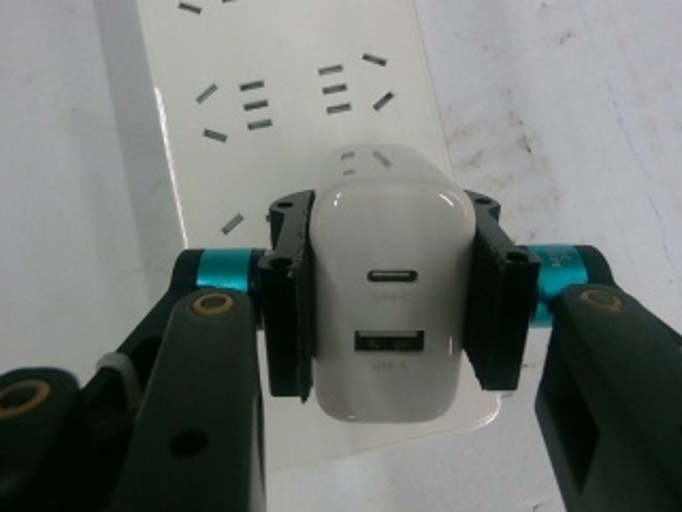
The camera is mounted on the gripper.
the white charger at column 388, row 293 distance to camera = 9.5 cm.
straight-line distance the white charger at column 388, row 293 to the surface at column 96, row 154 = 13.6 cm.
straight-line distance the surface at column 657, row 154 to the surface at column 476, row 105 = 7.2 cm.
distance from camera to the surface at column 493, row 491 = 17.0 cm.
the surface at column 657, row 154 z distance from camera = 17.6 cm.
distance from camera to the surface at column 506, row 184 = 17.5 cm.
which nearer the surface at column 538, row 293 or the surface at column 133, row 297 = The surface at column 538, row 293.
